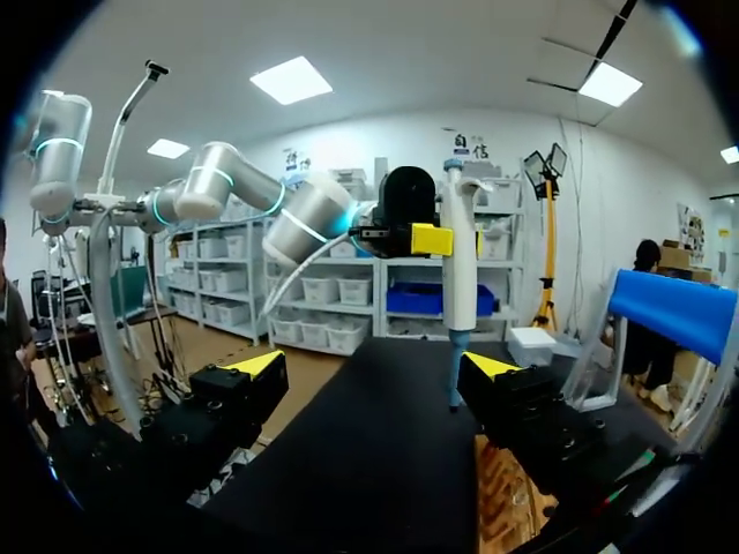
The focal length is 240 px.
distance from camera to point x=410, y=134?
Close to 2.30 metres.

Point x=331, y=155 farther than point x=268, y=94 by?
About 0.71 metres further away.

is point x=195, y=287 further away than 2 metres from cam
Yes.

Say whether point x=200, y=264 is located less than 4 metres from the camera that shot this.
Yes.

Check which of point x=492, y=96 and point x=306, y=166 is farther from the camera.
Looks like point x=306, y=166.

